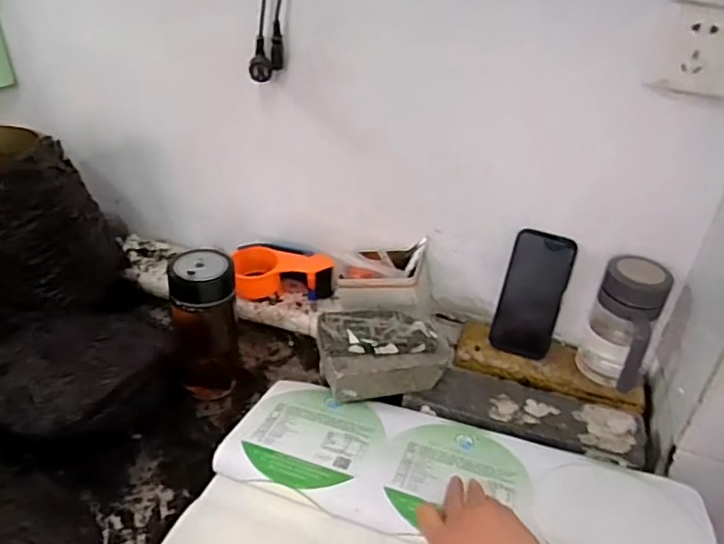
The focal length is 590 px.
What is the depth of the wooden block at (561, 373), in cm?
79.7
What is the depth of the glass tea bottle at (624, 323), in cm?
72.9
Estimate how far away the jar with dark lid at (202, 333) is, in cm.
73.3
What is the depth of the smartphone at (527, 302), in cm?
79.3
